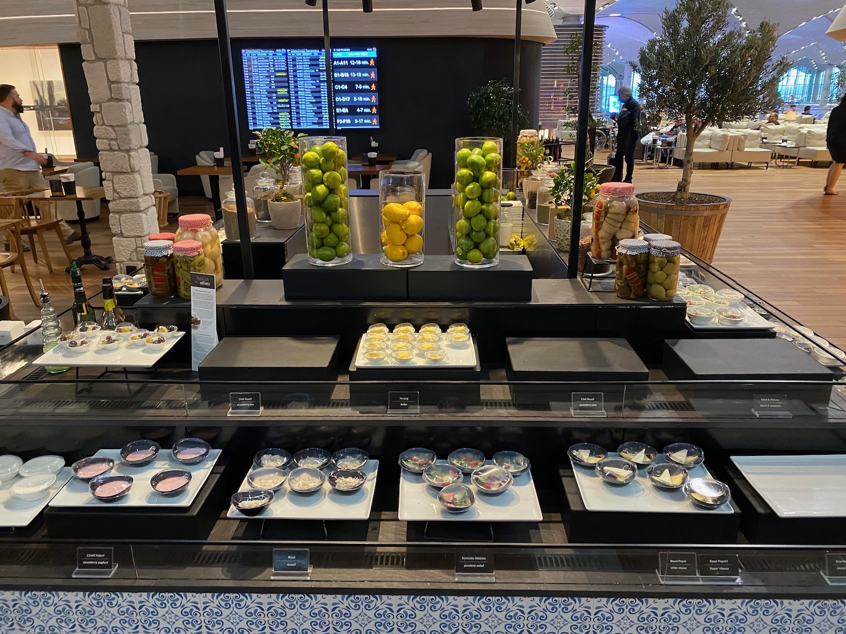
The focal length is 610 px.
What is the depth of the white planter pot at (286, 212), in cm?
293.4
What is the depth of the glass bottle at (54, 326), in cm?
213.9
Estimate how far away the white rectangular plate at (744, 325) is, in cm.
213.5
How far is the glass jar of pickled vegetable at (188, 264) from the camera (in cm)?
214.3
